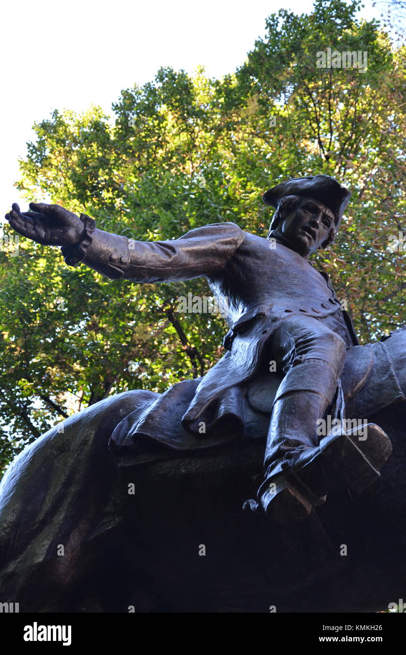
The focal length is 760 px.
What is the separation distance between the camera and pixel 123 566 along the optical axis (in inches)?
122

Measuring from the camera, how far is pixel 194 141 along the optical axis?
1700cm

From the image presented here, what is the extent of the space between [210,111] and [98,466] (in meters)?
14.7

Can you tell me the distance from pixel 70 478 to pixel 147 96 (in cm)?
1551

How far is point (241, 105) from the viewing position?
15.9 m

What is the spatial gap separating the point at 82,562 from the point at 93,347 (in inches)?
397

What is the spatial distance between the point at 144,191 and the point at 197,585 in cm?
1130

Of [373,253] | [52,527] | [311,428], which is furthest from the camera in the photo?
[373,253]

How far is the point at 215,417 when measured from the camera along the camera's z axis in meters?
2.88

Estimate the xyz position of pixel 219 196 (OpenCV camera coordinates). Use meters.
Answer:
(0.28, -2.20, 12.74)

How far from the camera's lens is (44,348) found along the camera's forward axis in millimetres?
13102

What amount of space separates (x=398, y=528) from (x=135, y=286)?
10054 mm

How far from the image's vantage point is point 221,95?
1698 centimetres

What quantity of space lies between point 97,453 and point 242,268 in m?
1.08

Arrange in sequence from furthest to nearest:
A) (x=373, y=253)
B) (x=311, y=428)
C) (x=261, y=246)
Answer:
1. (x=373, y=253)
2. (x=261, y=246)
3. (x=311, y=428)

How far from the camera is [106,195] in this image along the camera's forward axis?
17.0 meters

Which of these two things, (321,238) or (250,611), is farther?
(321,238)

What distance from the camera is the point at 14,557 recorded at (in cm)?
298

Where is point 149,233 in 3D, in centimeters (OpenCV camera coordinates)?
(-88, -156, 1248)

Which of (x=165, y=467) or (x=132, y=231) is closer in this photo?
(x=165, y=467)

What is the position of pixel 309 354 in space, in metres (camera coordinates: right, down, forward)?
(0.40, 0.10, 2.83)

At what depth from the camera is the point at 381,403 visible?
2.82 m

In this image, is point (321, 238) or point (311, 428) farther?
point (321, 238)
